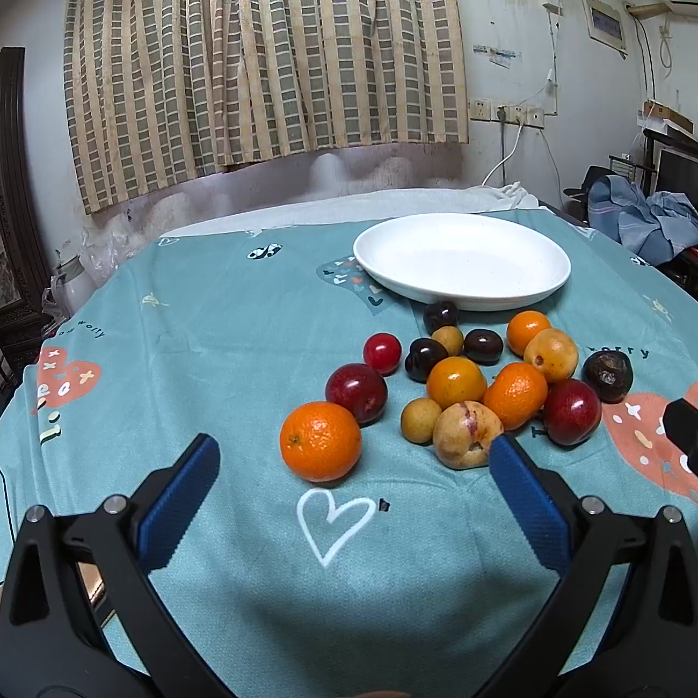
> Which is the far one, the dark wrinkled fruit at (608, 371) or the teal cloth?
the teal cloth
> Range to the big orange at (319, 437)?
roughly 163 mm
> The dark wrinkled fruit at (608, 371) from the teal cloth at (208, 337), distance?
roughly 351 mm
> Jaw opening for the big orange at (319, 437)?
roughly 44 mm
